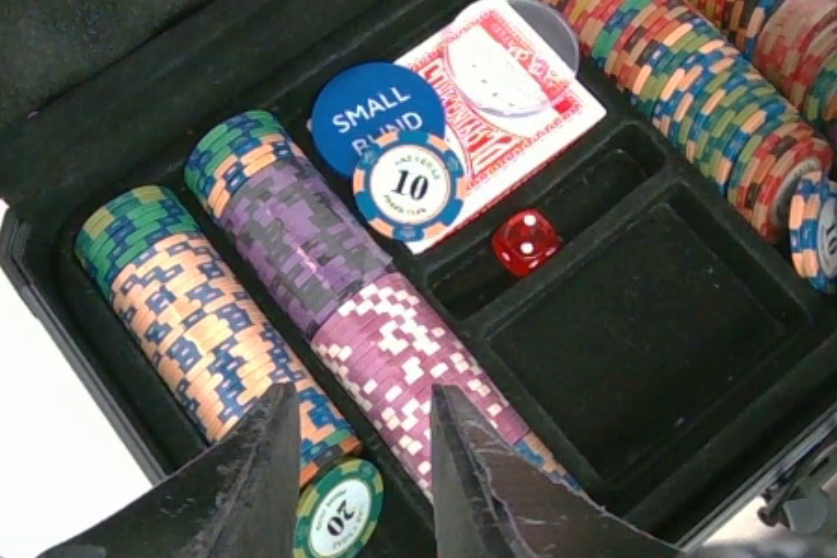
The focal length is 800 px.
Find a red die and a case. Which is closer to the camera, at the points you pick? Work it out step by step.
Red die: pixel (523, 239), depth ≈ 28.3 cm
Case: pixel (58, 8), depth ≈ 25.2 cm
Compare the depths: 25.2 < 28.3
Closer to the camera: case
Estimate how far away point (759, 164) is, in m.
0.272
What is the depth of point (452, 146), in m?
0.289
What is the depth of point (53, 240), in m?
0.263
